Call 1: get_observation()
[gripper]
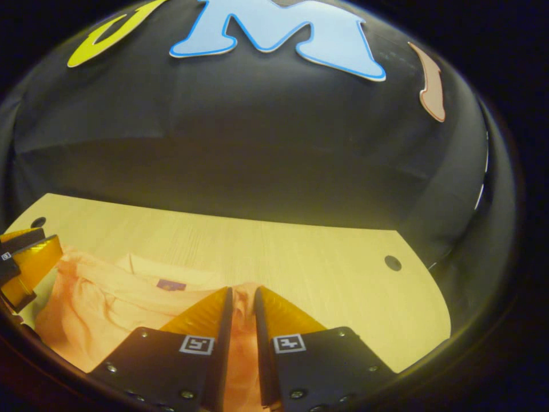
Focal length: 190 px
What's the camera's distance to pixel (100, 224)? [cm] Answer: roughly 22.6 cm
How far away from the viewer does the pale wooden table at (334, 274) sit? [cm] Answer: roughly 28.7 cm
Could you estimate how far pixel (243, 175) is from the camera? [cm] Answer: roughly 30.7 cm
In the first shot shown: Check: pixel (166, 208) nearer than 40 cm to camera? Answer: yes
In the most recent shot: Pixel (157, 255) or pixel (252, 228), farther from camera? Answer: pixel (252, 228)
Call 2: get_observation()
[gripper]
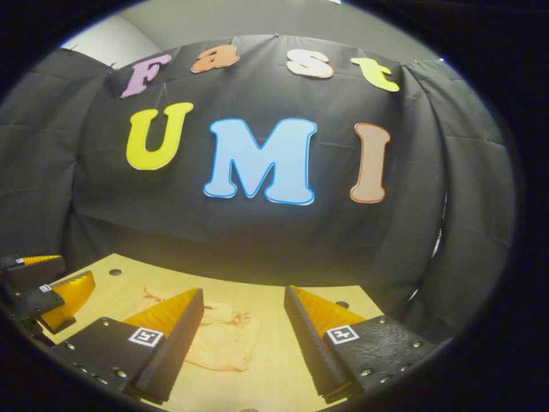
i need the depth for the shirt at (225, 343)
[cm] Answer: roughly 29.6 cm
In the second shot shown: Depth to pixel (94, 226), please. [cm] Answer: roughly 53.4 cm
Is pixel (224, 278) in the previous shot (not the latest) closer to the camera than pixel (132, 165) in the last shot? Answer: yes
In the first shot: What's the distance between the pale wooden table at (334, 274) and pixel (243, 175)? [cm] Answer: roughly 25.1 cm
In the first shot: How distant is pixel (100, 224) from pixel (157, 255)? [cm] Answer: roughly 15.8 cm
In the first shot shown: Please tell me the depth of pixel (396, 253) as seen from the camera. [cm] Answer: roughly 37.8 cm
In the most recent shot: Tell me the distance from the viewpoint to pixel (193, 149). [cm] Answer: roughly 55.0 cm
